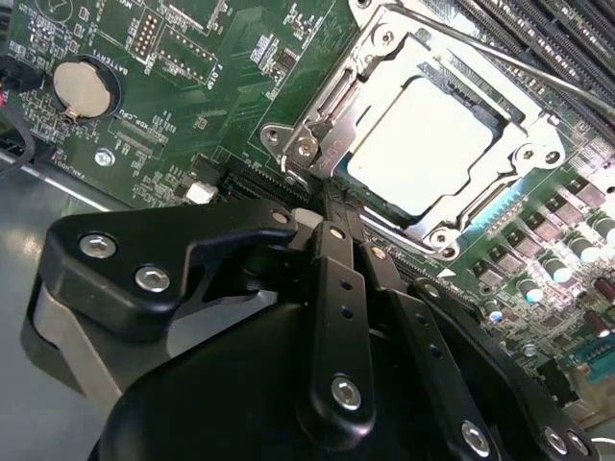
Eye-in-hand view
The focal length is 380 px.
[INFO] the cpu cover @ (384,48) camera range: 12.5 cm.
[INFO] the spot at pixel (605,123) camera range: 13.8 cm.
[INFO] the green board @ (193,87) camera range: 13.9 cm.
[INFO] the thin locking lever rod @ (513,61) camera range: 12.9 cm.
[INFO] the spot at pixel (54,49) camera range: 13.3 cm.
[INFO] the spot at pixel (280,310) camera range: 8.4 cm.
